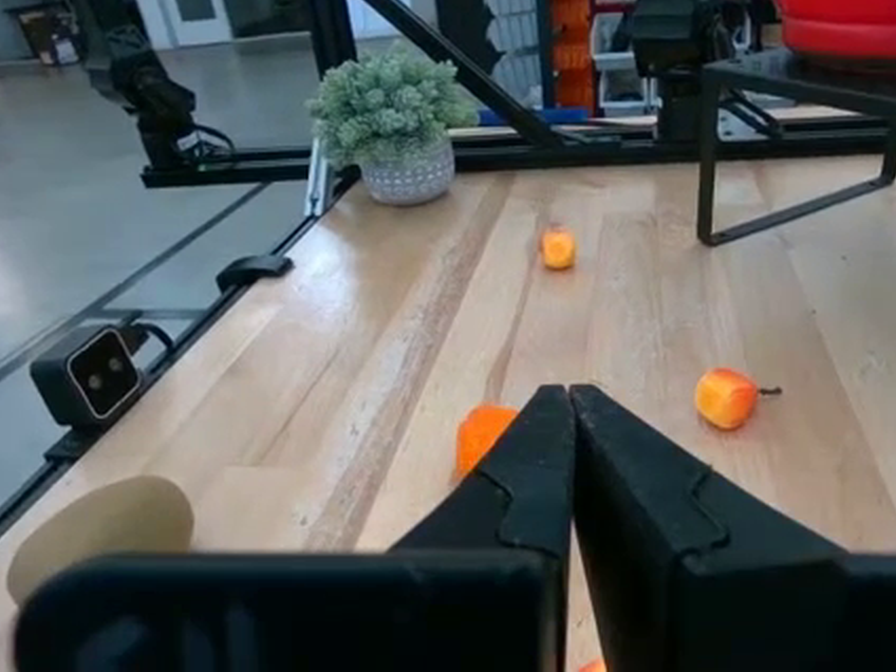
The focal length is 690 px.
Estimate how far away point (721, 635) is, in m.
0.049
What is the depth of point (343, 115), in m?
0.622
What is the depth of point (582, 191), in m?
0.668
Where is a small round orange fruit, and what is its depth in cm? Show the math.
Location: (728, 389)
Edges: (697, 384), (750, 411)
Size in pixels = √((750 − 697)² + (411 − 384)²) = 59 px
Physical size ≈ 2.8 cm
Depth = focal length × physical size / size in pixels = 690 × 2.8 / 59 = 32.7 cm
